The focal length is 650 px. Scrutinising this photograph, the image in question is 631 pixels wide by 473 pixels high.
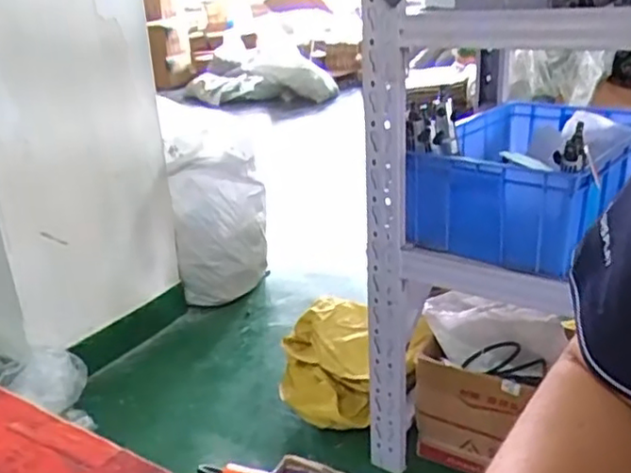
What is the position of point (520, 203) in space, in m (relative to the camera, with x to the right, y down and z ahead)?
(0.362, -0.058, 1.169)

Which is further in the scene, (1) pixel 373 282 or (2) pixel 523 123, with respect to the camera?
(2) pixel 523 123

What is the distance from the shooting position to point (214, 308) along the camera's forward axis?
8.345 ft

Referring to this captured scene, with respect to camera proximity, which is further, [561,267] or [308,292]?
[308,292]

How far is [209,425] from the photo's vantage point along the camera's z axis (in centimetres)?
186.3

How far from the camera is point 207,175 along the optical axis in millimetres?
2261

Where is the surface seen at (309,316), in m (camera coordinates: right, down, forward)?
(-0.017, 0.231, 1.883)

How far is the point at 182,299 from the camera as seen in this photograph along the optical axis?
8.023 feet

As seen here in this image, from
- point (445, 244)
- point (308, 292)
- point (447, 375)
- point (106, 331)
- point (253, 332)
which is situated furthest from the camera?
point (308, 292)

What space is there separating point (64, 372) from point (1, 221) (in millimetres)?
455

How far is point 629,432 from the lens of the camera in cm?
34.4

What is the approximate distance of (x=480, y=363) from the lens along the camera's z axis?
1.616 metres

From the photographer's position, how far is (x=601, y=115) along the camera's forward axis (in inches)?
59.85

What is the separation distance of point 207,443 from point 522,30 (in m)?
1.318

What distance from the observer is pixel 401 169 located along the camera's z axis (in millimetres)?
1289

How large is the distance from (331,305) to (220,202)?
651mm

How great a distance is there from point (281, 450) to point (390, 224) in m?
0.737

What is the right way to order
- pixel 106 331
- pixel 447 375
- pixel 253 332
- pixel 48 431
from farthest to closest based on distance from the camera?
pixel 253 332 > pixel 106 331 > pixel 447 375 > pixel 48 431

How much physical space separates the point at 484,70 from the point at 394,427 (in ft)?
3.016

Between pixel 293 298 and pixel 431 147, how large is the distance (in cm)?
144.4

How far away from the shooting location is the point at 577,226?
1.152m

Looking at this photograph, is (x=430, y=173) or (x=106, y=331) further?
(x=106, y=331)

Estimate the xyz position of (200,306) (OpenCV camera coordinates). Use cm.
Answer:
(-44.7, 27.3, 250.9)
